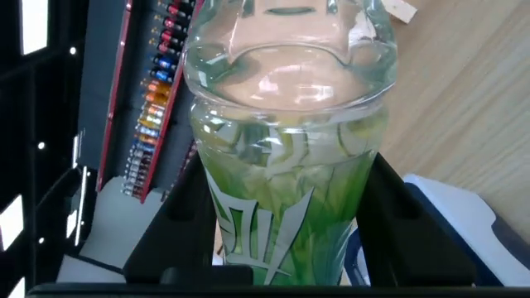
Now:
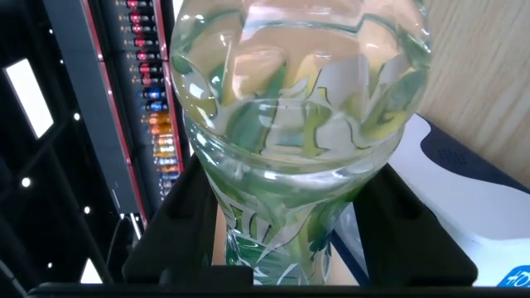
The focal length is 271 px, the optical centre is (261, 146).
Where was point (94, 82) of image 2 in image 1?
[111, 27]
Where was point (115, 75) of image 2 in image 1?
[135, 30]
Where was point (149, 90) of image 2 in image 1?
[161, 57]
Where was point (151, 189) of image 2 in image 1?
[120, 152]
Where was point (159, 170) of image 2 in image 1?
[136, 136]
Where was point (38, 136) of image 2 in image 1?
[24, 52]
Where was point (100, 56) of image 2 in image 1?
[129, 6]
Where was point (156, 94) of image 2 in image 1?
[167, 64]
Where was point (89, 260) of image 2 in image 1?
[19, 197]
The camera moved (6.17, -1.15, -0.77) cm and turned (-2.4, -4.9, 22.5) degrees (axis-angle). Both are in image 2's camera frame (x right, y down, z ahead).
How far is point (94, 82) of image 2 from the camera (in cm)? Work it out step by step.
Match in image 1: (111, 27)
Lens distortion: small
Without the rotation = (111, 27) rotated by (2.4, 4.9, -22.5) degrees = (103, 80)
Disparity in x = 103 - 94 = 9 px, too small to triangulate
Depth ≈ 161.5 cm
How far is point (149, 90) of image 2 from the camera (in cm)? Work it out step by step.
Match in image 1: (161, 57)
Lens distortion: small
Without the rotation = (161, 57) rotated by (2.4, 4.9, -22.5) degrees = (157, 88)
Disparity in x = 157 - 149 = 8 px, too small to triangulate
Depth ≈ 168.2 cm
